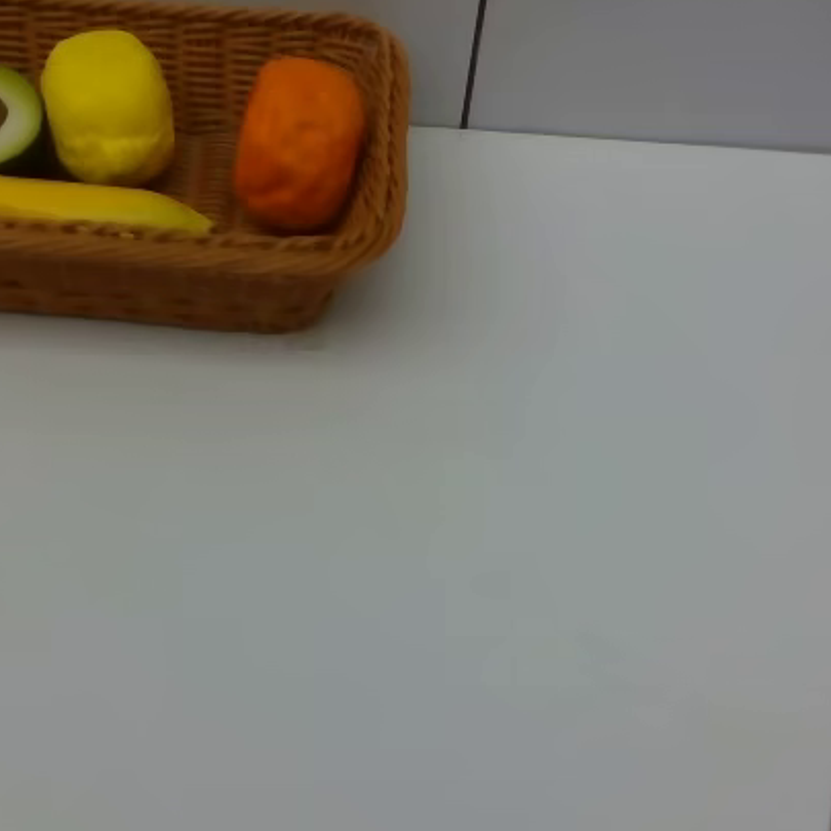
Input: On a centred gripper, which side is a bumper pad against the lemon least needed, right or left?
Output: right
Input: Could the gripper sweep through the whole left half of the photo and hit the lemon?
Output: yes
